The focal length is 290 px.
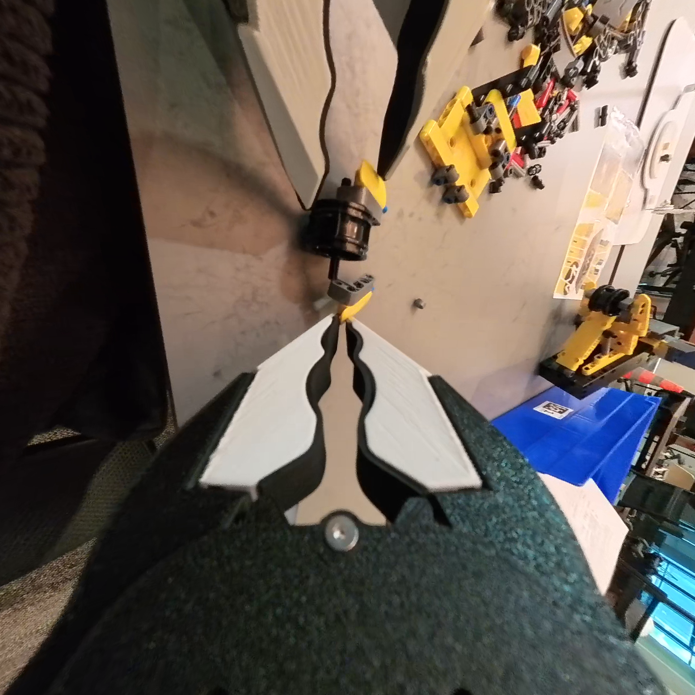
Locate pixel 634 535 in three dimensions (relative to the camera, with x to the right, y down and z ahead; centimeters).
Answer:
(182.6, 119.6, 185.8)

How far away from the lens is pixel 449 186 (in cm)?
19.3

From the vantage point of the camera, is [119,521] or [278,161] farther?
[278,161]

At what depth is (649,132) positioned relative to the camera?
349mm

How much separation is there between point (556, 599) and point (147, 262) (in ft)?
0.51

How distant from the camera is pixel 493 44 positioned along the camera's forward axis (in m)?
0.18

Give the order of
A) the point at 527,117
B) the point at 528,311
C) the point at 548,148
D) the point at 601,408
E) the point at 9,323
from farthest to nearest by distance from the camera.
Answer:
the point at 601,408
the point at 528,311
the point at 548,148
the point at 527,117
the point at 9,323

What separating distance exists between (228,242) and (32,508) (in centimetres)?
21.5

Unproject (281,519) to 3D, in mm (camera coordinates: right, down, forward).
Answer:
(-13, 34, 57)

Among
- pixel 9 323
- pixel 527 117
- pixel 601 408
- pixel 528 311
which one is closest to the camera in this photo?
pixel 9 323

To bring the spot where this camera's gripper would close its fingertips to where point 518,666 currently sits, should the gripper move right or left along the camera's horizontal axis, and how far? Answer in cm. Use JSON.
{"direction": "right", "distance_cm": 2.3}

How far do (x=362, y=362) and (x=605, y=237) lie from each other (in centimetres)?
44.2

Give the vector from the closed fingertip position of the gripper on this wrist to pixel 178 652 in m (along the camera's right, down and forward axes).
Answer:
(-0.023, 0.056, -0.113)

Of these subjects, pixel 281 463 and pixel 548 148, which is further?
pixel 548 148

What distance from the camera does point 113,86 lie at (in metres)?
0.10

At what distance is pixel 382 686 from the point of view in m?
0.04

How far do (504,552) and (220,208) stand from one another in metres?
0.15

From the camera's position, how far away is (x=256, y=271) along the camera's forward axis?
140 mm

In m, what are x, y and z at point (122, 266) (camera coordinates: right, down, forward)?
(-0.094, -0.034, 0.122)

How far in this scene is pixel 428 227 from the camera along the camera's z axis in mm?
197

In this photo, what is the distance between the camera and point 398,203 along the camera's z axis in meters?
0.18

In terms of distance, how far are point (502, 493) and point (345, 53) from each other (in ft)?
0.60

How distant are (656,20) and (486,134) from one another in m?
0.31

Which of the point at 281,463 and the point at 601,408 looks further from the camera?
the point at 601,408

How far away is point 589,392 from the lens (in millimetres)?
345

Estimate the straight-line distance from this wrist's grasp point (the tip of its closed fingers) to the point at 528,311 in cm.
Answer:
25.9

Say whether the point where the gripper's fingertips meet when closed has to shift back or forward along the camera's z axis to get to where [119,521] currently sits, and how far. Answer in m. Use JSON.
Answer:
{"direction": "back", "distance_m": 0.096}
